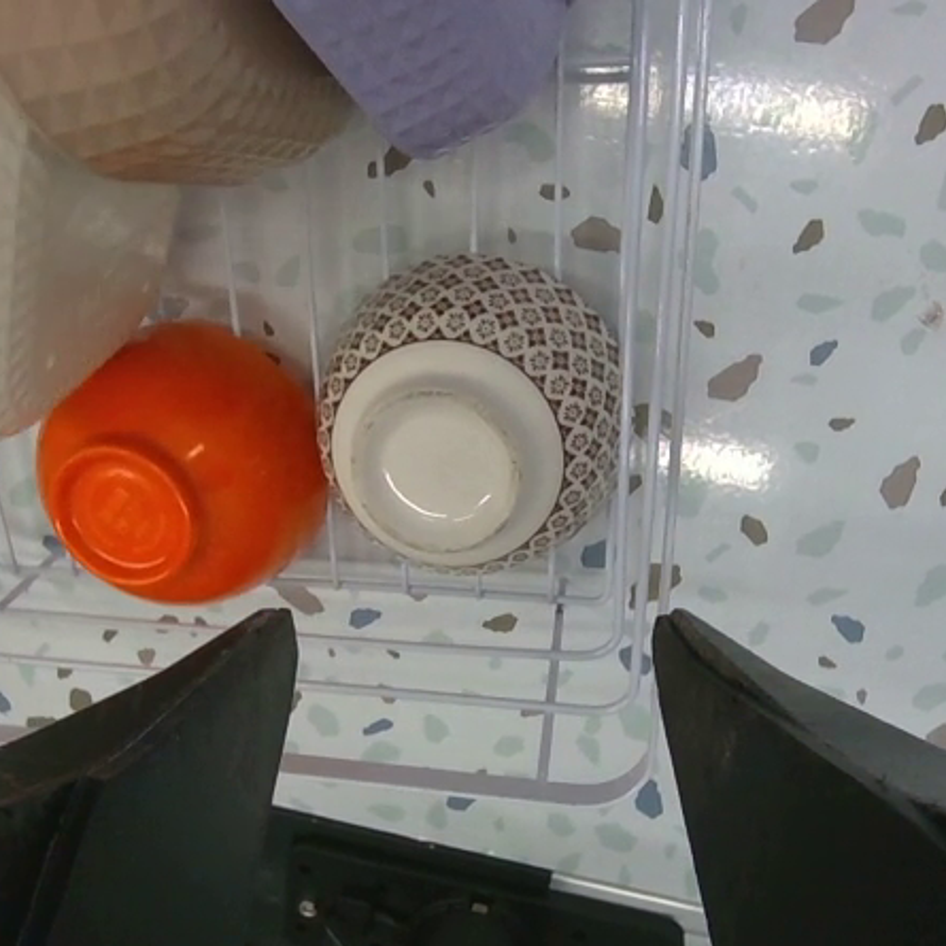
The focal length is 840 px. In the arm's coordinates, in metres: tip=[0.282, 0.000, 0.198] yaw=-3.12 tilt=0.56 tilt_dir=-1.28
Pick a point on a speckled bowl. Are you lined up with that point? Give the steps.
Speckled bowl: at (473, 417)
Where the gripper would land: (534, 465)
Gap right in the image ≈ -0.019 m
Gap up in the image ≈ 0.013 m
Image right, in the arm's axes = (cos(yaw), sin(yaw)) = (cos(-3.12), sin(-3.12)) = (-1.000, -0.022)
Image up, in the arm's axes = (-sin(yaw), cos(yaw)) = (0.022, -1.000)
Move = gap right × image right + gap up × image up = -0.019 × (-1.000, -0.022) + 0.013 × (0.022, -1.000) = (0.019, -0.013) m
Target = tip + move = (0.282, 0.000) + (0.019, -0.013) = (0.301, -0.013) m
Distance to move = √(0.019² + (-0.013)²) = 0.023 m
Lined up (within 0.02 m)? 0.023 ≥ 0.02, so no
